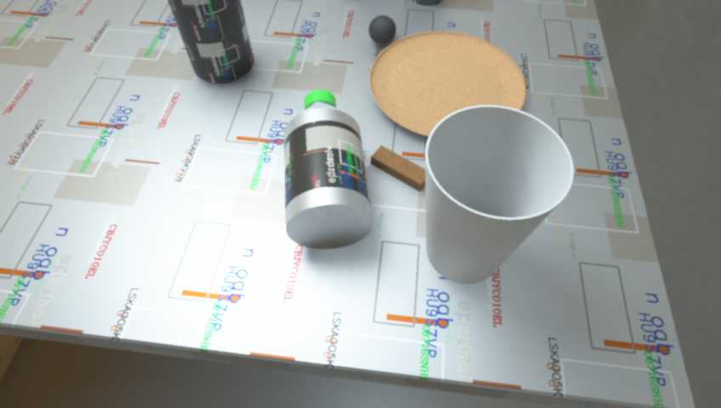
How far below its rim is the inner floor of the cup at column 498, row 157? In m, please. Around 0.116 metres.
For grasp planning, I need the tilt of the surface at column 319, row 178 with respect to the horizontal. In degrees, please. Around 7°.
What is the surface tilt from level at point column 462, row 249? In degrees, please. Around 83°.
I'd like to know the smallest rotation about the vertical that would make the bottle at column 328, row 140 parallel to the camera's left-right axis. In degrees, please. Around 84°.
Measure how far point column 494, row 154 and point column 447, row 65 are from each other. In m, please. Around 0.204 metres.
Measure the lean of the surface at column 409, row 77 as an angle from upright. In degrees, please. Around 90°.
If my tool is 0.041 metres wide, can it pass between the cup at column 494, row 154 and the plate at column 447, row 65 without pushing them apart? Yes.
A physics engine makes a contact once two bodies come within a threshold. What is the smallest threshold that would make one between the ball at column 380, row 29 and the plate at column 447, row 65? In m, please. Around 0.005 metres.
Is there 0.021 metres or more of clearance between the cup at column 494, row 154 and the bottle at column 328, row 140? Yes.
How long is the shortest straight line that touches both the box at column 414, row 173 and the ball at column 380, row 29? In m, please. Around 0.149 metres.
